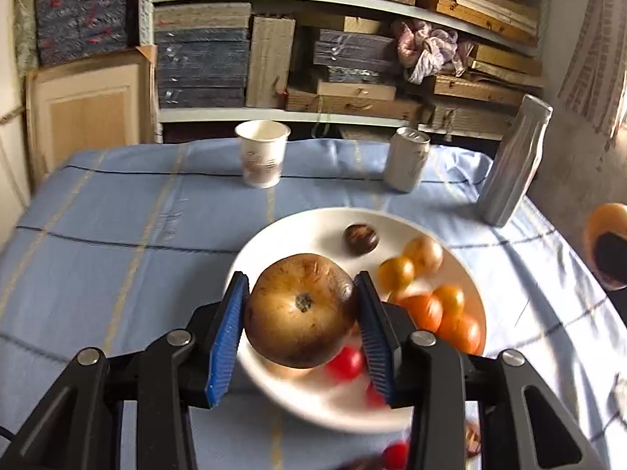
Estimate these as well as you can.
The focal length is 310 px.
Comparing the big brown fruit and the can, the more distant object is the can.
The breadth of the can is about 6.3 cm.
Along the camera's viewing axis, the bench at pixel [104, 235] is 33.8 cm out.
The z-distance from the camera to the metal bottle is 37.9 cm.
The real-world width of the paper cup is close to 6.3 cm.
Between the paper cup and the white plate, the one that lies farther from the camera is the paper cup.
